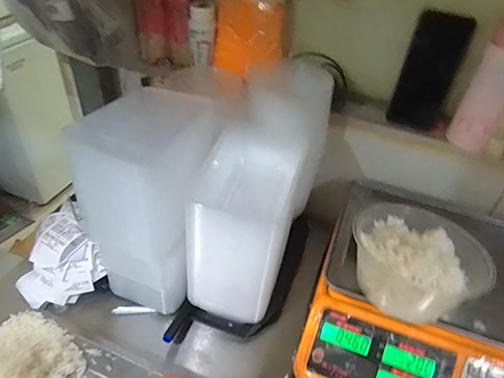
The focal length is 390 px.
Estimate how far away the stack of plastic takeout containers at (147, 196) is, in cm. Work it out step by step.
Edges: (162, 88), (162, 313)
Physical size across the view: about 31.6 cm
Apparent size = 313 - 88 = 225 px
Depth = focal length * physical size / apparent size = 390 * 31.6 / 225 = 54.8 cm
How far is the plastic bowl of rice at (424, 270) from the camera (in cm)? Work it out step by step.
Edges: (355, 266), (495, 266)
Physical size across the view: about 17.3 cm
Apparent size = 495 - 355 = 140 px
Depth = focal length * physical size / apparent size = 390 * 17.3 / 140 = 48.2 cm
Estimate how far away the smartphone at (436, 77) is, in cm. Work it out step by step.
Edges: (451, 12), (411, 128)
Physical size across the view: about 18.6 cm
Apparent size = sqrt((451 - 411)^2 + (128 - 12)^2) = 123 px
Depth = focal length * physical size / apparent size = 390 * 18.6 / 123 = 59.0 cm
